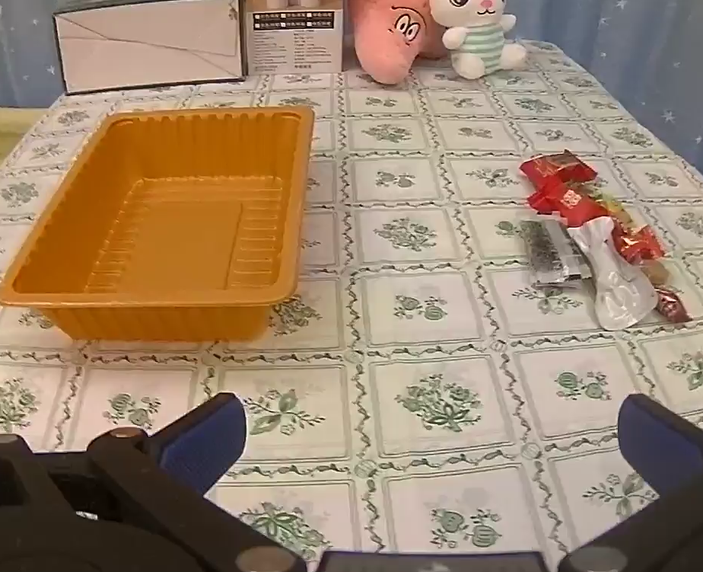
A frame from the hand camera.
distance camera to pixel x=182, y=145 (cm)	54.1
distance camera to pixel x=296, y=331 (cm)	41.2
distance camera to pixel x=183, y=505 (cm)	7.5
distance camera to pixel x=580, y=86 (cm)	74.9
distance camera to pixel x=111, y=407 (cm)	35.8
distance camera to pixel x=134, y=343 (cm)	39.9
